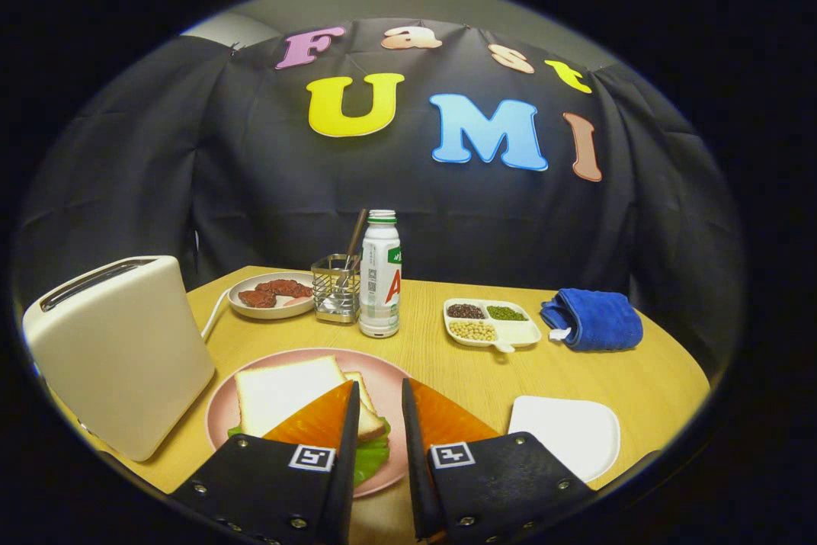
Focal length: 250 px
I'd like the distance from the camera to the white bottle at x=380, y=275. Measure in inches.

13.3in.

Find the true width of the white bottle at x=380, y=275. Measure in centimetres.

5.7cm.

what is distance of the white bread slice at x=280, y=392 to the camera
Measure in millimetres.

147mm.

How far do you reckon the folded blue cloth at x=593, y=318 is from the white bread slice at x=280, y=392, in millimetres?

443mm.

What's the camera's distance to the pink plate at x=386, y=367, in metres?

0.266m.

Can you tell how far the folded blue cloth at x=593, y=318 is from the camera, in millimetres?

297mm.

